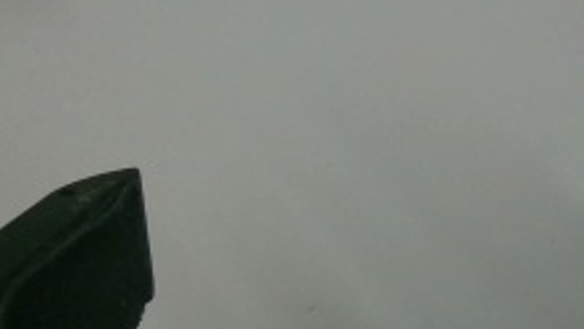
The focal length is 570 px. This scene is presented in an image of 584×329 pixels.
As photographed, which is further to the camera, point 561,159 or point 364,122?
point 364,122

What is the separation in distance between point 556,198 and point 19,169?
0.189 m

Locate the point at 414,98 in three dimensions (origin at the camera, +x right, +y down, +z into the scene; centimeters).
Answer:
(4.7, -2.5, 21.2)

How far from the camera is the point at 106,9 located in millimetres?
264

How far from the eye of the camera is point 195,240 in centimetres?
19.4

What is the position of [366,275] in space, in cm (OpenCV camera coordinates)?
(2.4, 3.4, 17.8)

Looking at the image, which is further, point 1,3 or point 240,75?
point 1,3

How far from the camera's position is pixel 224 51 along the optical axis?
24.0 cm

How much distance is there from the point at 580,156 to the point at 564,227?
1.15 inches

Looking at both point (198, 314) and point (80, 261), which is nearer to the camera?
point (80, 261)

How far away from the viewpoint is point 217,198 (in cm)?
20.1

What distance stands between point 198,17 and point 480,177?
139mm

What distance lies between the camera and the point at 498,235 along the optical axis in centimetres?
17.7

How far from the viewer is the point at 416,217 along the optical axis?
18.6cm

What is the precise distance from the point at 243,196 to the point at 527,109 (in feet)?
0.353

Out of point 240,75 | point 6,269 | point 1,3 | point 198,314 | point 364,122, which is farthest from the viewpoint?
point 1,3

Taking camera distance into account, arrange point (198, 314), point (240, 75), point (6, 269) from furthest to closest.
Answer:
point (240, 75) > point (198, 314) > point (6, 269)

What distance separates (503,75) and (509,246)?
2.85 inches

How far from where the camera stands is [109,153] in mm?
219

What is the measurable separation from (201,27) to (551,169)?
154 mm

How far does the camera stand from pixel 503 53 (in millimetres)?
218

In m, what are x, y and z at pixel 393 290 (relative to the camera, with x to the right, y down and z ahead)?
(0.031, 0.039, 0.174)

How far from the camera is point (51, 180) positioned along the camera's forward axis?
216 millimetres
